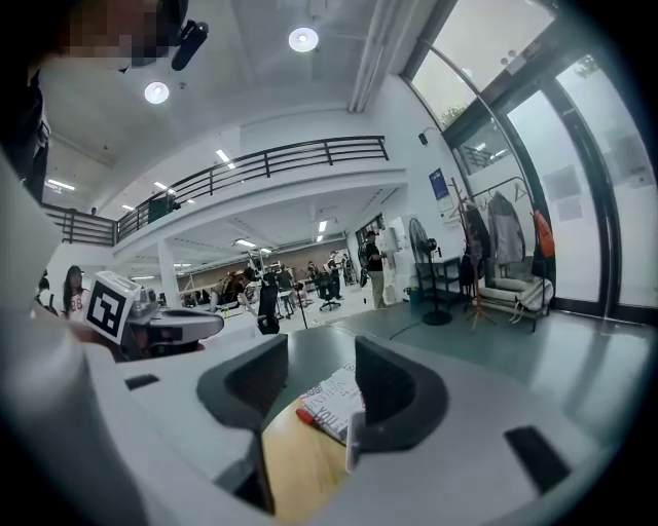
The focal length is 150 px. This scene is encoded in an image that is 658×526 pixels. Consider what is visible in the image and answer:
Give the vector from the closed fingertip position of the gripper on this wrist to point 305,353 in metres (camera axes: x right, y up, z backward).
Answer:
(-0.198, -1.163, -1.748)

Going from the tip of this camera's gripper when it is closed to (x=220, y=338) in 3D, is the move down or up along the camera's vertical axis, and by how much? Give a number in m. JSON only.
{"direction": "down", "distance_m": 0.544}

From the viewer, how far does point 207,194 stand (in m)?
2.583

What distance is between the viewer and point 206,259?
4430mm

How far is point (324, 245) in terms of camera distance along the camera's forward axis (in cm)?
497.7

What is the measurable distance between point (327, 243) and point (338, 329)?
307.1 cm

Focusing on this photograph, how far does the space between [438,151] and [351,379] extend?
2.992 meters

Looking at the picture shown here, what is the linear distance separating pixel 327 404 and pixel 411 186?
3.398 m

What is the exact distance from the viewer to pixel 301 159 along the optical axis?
2762 mm

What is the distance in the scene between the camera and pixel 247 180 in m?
2.680

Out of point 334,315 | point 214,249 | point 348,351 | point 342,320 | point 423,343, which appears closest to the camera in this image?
point 423,343

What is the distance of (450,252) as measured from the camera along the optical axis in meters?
2.061

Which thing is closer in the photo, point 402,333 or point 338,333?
point 402,333

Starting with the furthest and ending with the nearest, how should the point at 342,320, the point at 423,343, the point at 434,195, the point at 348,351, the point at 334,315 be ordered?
the point at 334,315
the point at 342,320
the point at 434,195
the point at 348,351
the point at 423,343

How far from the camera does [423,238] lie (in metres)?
1.821

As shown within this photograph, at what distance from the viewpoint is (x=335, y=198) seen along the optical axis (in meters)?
3.607

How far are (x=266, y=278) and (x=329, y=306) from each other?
8.591ft

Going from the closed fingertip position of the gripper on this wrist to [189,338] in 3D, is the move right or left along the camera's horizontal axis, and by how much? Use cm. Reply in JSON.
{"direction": "left", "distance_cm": 17.8}

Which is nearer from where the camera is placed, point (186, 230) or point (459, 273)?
point (459, 273)

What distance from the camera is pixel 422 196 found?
2.409 metres

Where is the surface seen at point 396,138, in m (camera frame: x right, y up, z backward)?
(1.533, 2.533, -2.495)

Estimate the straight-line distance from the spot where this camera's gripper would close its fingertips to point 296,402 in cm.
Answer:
45.3

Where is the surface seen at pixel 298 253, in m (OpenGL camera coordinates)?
(-0.741, 0.269, -4.965)

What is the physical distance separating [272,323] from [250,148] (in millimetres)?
3493

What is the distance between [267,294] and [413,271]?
2.548m

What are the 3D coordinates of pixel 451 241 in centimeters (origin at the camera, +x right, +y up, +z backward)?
(204.9, 30.9, -200.6)
